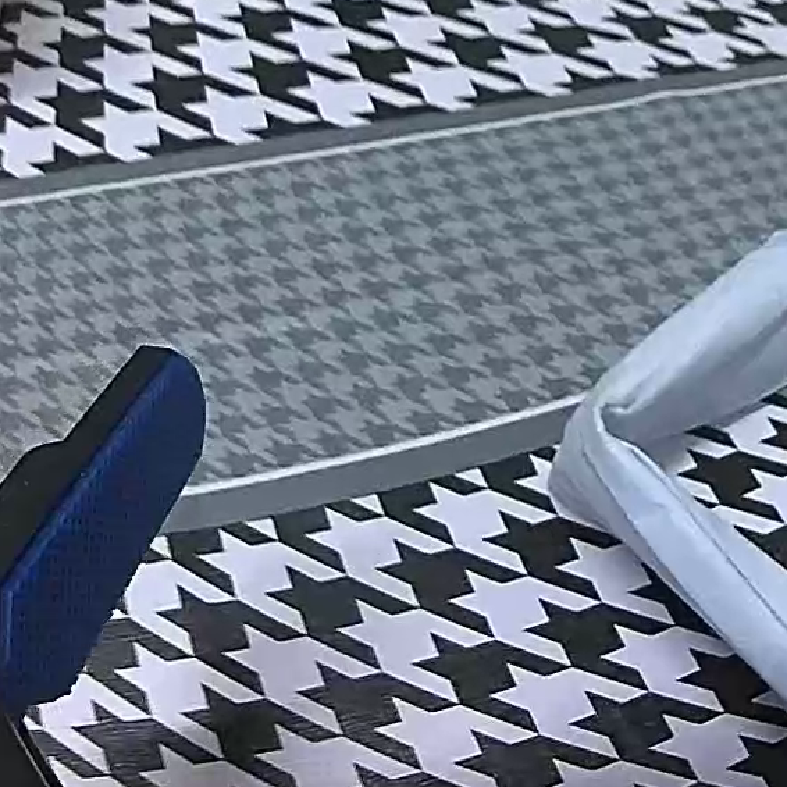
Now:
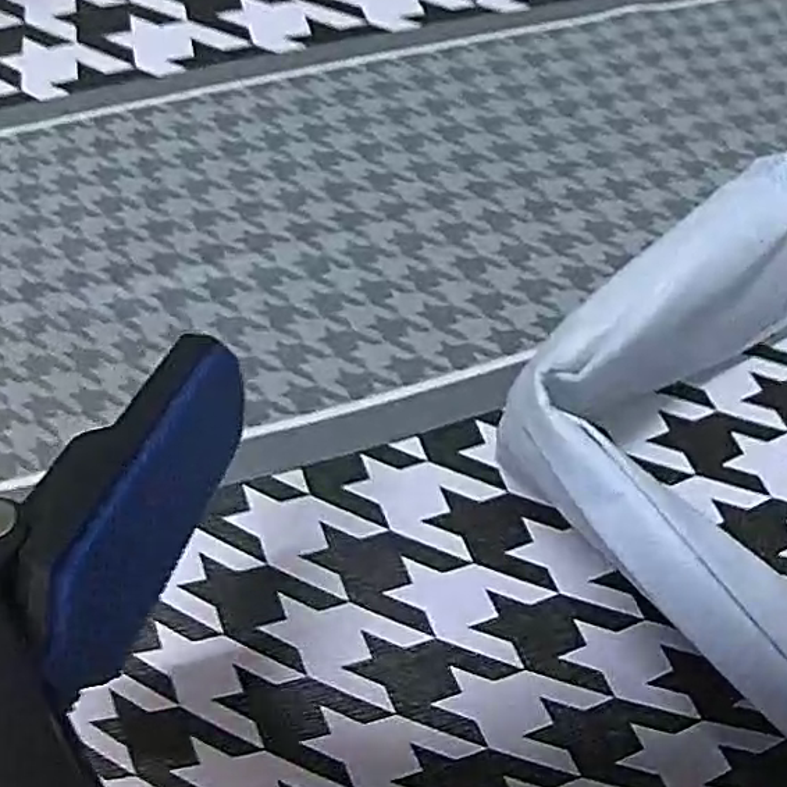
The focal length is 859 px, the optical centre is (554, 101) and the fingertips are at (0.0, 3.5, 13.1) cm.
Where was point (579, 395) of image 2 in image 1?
[628, 428]
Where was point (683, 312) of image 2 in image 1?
[713, 361]
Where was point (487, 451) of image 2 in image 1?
[540, 481]
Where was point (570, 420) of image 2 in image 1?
[624, 446]
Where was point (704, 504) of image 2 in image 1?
[730, 527]
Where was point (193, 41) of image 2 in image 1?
[266, 113]
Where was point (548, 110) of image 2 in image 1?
[590, 186]
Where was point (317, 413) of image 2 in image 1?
[390, 447]
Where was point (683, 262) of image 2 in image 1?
[712, 318]
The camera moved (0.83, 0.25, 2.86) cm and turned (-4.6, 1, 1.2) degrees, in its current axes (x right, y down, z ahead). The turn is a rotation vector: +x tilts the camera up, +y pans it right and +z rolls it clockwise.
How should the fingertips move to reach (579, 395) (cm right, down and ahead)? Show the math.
Match in image 1: (628, 428)
Lens distortion: too large to triangulate
Estimated depth ≈ 12.9 cm
Right of the camera ≈ 0.4 cm
Down from the camera ≈ 4.6 cm
Offset = (right, down, depth) − fingertips = (0.4, 4.6, 12.9) − (0.0, 3.5, 13.1) = (0.4, 1.1, -0.2) cm
Between the fingers? maybe
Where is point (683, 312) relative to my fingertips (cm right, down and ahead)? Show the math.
Match in image 1: (713, 361)
Lens distortion: too large to triangulate
Estimated depth ≈ 14.5 cm
Right of the camera = (x − centre x) × depth ÷ focal length = (683 − 554) × 14.5 ÷ 859 = 2.2 cm
Down from the camera = (y − centre y) × depth ÷ focal length = (312 − 101) × 14.5 ÷ 859 = 3.6 cm
Offset = (right, down, depth) − fingertips = (2.2, 3.6, 14.5) − (0.0, 3.5, 13.1) = (2.2, 0.1, 1.4) cm
Between the fingers? maybe
